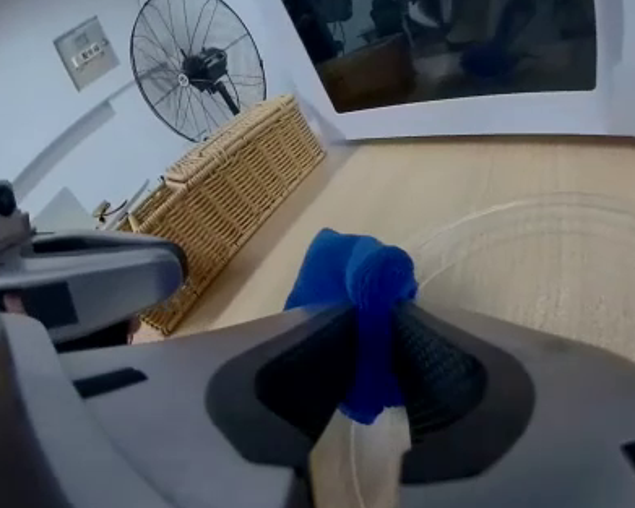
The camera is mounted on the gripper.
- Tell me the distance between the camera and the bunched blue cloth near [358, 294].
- ~10.6 cm
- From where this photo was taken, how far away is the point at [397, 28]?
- ~14.1 cm
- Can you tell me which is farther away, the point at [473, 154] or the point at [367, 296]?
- The point at [473, 154]
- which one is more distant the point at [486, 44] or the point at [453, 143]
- The point at [453, 143]
